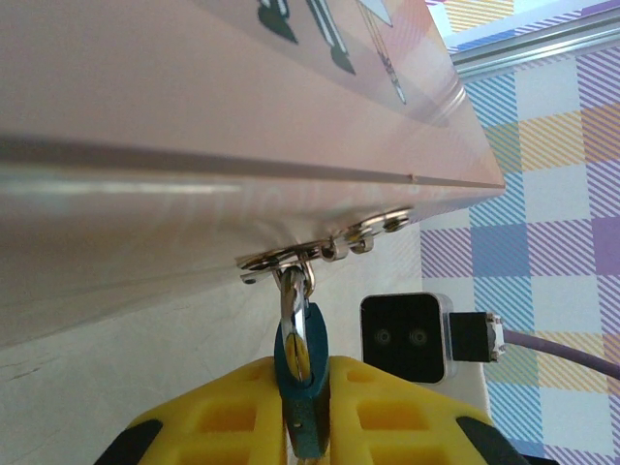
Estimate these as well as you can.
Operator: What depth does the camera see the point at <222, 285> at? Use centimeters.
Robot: 21.7 cm.
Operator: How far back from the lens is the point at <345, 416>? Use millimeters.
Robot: 64 mm.
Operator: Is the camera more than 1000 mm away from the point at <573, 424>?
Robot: Nope.
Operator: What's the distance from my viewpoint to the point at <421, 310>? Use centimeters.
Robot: 18.2 cm.
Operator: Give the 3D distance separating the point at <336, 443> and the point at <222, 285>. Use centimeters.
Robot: 16.7 cm.
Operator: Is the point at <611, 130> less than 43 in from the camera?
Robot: Yep.
